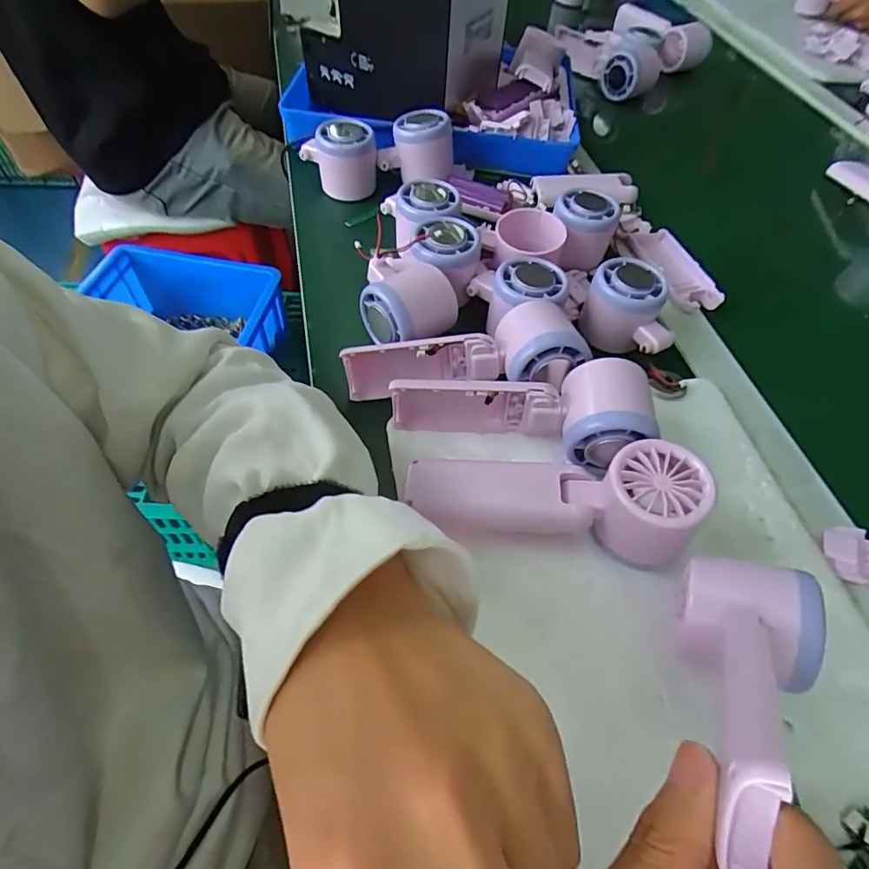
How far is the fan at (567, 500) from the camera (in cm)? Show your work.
Edges: (405, 499), (715, 499)
Actual span ~ 18.0 cm
Span in the image = 715 - 405 = 310 px
Focal length ~ 510 px
Depth = focal length * actual span / span in the image = 510 * 18.0 / 310 = 29.6 cm
